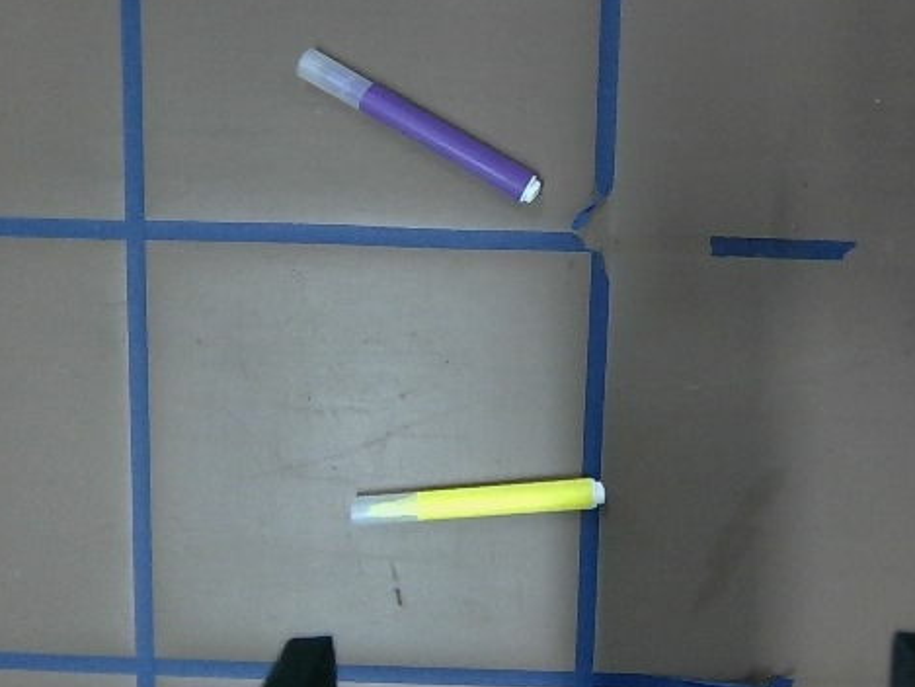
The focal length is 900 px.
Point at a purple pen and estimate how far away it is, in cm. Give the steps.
Position in the image: (418, 127)
Edges: (301, 58), (539, 193)
Span in the image = sqrt((539 - 301)^2 + (193 - 58)^2) = 274 px
Real span: about 13.6 cm
Distance = focal length * real span / span in the image = 900 * 13.6 / 274 = 44.7 cm
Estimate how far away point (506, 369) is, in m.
0.47
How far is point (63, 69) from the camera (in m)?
0.46
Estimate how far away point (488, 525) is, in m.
0.48
